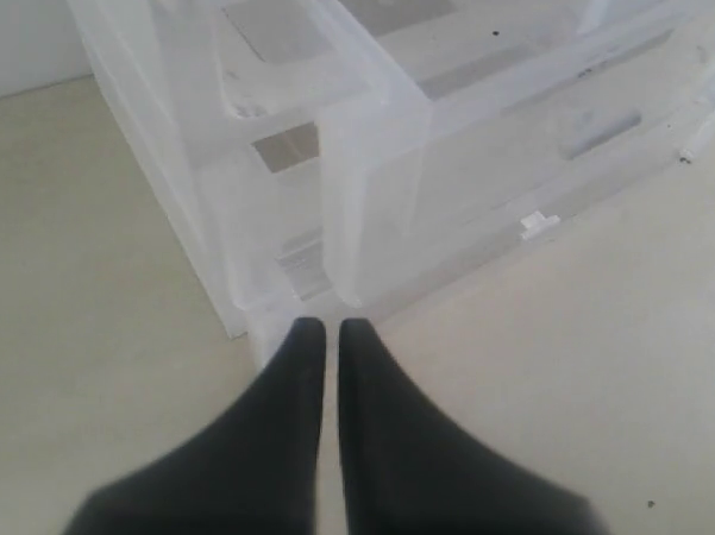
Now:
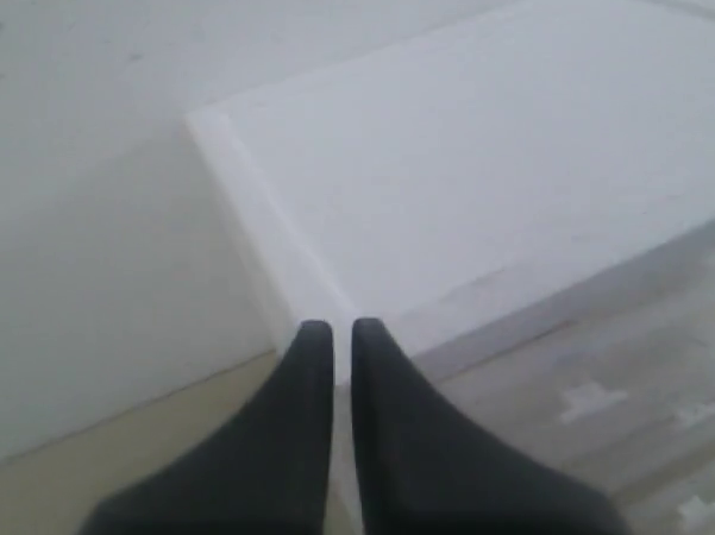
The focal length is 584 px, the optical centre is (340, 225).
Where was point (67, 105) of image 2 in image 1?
out of view
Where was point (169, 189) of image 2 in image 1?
out of view
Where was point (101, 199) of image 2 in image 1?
out of view
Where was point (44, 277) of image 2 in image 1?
out of view
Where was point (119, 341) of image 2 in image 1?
out of view
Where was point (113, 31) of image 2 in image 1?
out of view
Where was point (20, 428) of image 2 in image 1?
out of view
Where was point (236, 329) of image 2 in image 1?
[50, 52]
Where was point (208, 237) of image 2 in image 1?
out of view
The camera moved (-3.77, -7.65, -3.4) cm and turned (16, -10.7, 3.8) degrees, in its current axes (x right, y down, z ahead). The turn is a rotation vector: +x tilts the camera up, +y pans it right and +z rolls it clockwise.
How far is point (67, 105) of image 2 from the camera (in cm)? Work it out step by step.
Same point in image 1: out of view, so can't triangulate
Depth ~ 34.9 cm
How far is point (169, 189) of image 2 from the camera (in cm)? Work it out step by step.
Same point in image 1: out of view, so can't triangulate
Depth ~ 40.4 cm
